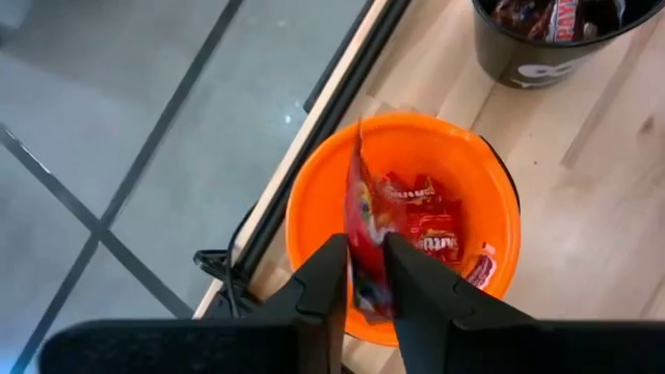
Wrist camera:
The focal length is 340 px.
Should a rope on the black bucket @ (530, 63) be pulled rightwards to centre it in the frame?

no

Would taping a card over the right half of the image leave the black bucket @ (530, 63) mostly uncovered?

no

